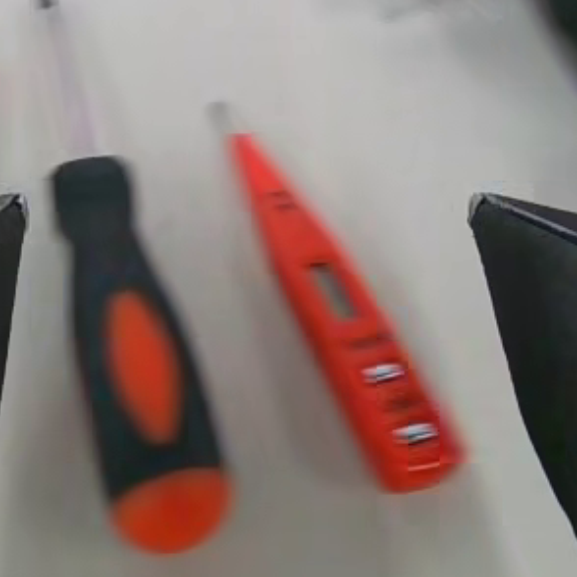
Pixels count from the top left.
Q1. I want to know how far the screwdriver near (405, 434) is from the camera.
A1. 14.6 cm

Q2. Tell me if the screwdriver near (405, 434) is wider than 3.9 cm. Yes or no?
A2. no

